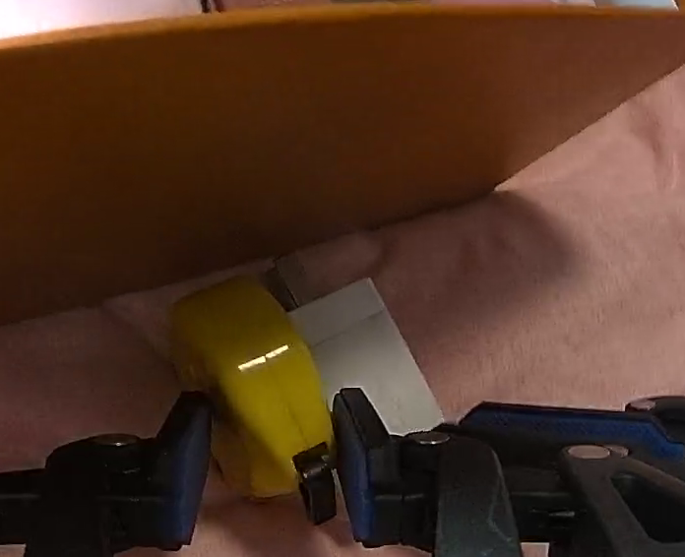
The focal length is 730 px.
**Question:** Say the depth of the spot at pixel (284, 376). Round it. Say it as you would aloud.
**Answer:** Fifteen centimetres.

**Question:** Say the depth of the spot at pixel (380, 53). Round it. Say it as you would aloud.
**Answer:** Ten centimetres.

**Question:** Say the depth of the spot at pixel (308, 382). Round it. Say it as you would aloud.
**Answer:** Fifteen centimetres.

**Question:** Say the depth of the spot at pixel (564, 305). Round it. Say it as you would aloud.
**Answer:** Twenty-three centimetres.

**Question:** Say the depth of the spot at pixel (358, 106). Round it. Say it as you would aloud.
**Answer:** Twelve centimetres.

**Question:** Say the depth of the spot at pixel (592, 200). Round it. Say it as you would aloud.
**Answer:** Twenty-five centimetres.

